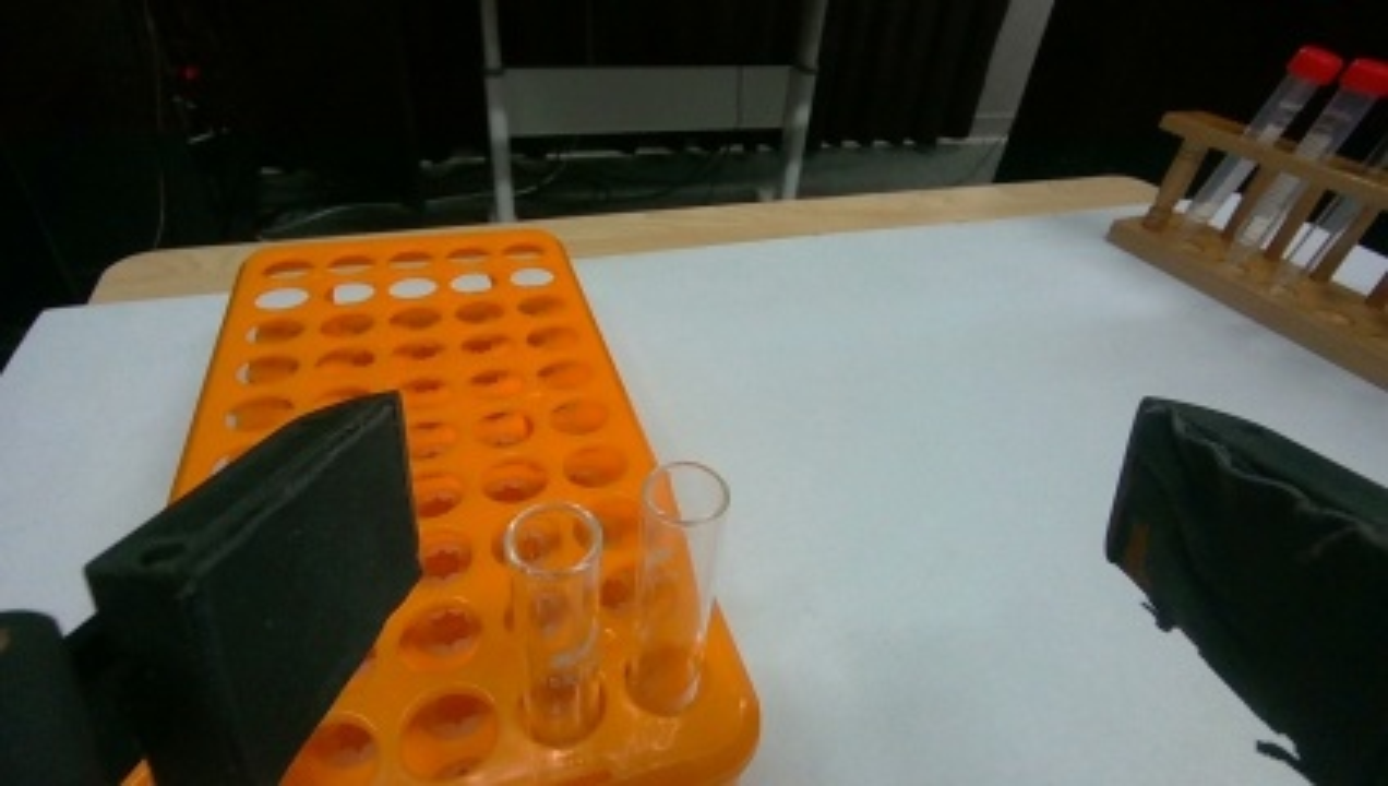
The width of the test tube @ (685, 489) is 0.6 inches.
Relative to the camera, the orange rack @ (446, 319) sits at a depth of 10.0 inches.
